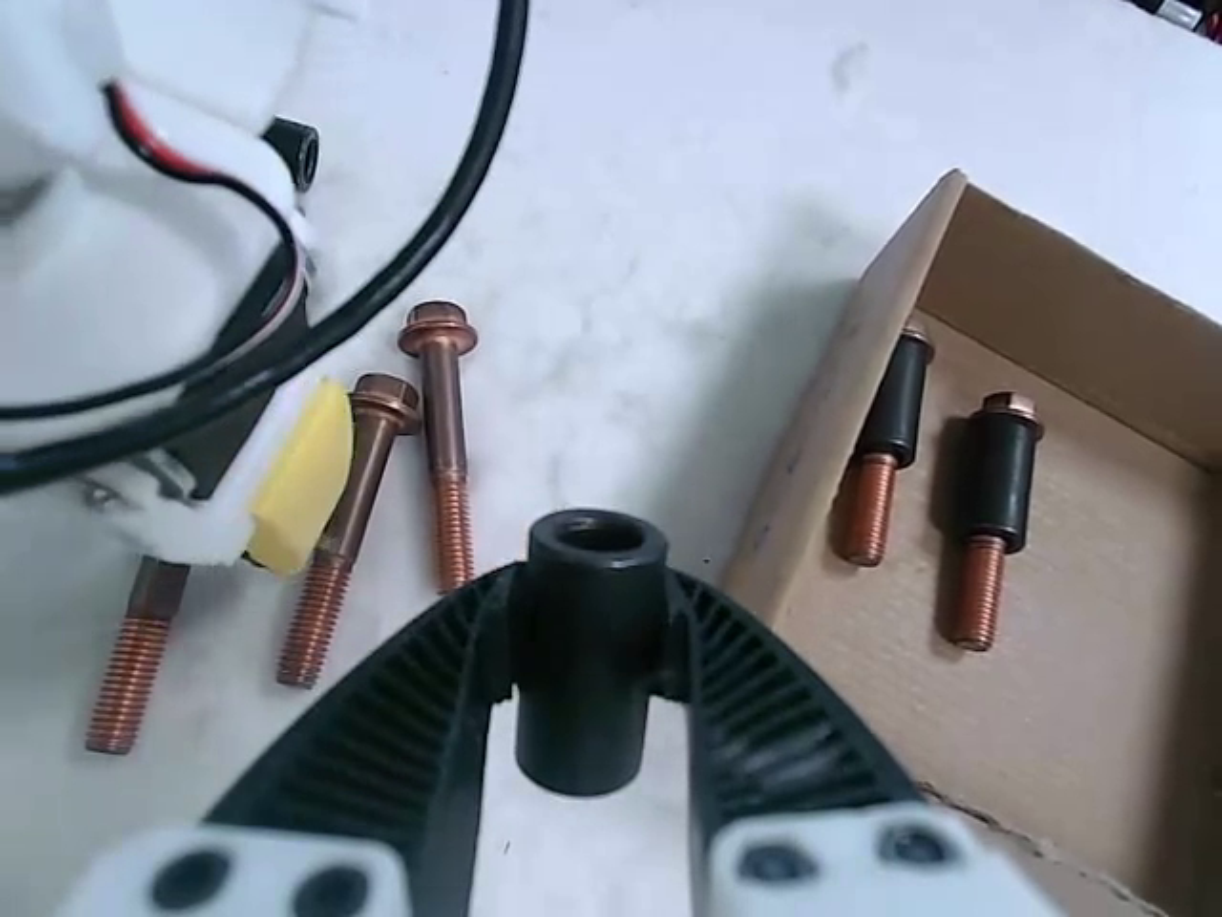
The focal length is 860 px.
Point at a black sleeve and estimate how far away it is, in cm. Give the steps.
Location: (589, 705)
Edge pixels: (578, 796), (596, 510)
Span in the image = √((596 - 578)² + (796 - 510)²) = 287 px
Real span ≈ 4.2 cm
Distance = focal length · real span / span in the image = 860 · 4.2 / 287 = 12.6 cm
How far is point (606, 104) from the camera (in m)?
0.279
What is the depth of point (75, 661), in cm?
18.8
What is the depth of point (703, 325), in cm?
25.7
